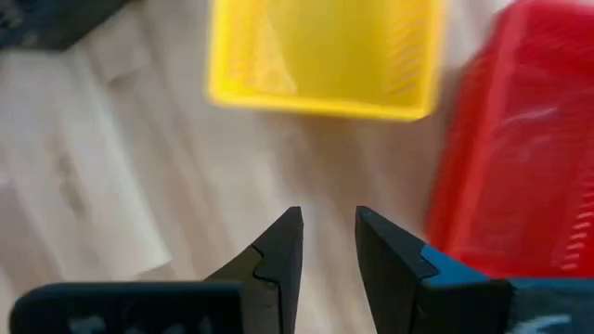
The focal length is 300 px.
To bring the jaws onto the yellow basket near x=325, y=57 vertically in the wrist view, the gripper should travel 5.5 cm up.
The distance between the camera and the yellow basket comes out to 21.1 cm.
